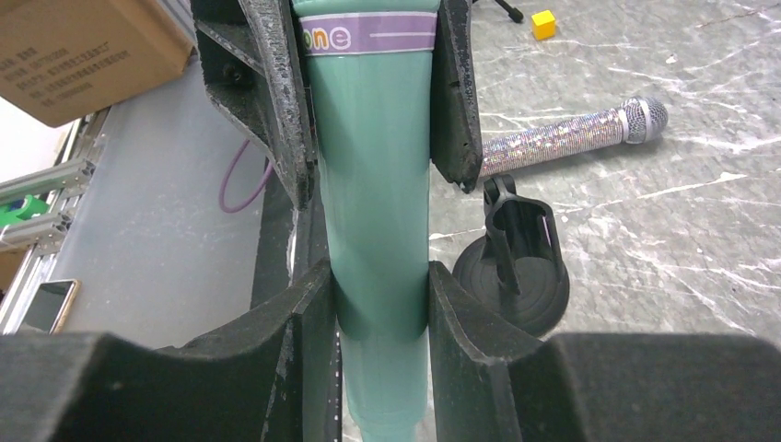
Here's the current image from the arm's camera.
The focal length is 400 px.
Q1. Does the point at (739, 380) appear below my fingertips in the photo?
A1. Yes

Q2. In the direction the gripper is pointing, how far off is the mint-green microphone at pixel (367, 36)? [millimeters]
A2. 14 millimeters

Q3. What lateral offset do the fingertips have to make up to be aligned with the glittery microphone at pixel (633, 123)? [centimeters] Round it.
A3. Right by 25 centimeters

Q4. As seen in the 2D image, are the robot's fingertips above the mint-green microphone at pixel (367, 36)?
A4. No

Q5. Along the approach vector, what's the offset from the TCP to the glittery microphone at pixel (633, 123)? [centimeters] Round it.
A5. 26 centimeters

